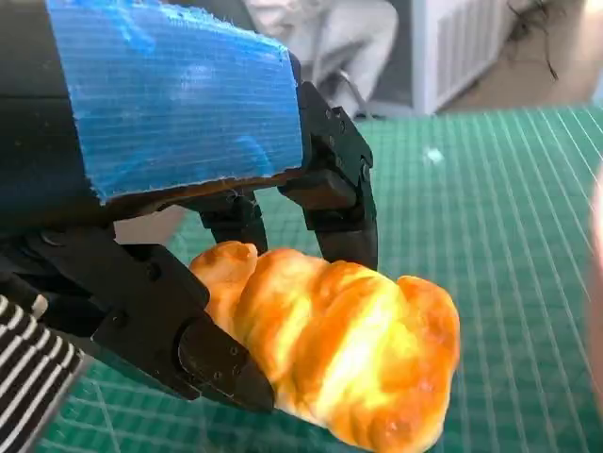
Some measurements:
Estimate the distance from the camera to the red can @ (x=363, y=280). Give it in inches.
This photo doesn't show any red can.
Any braided golden bread in view?
yes
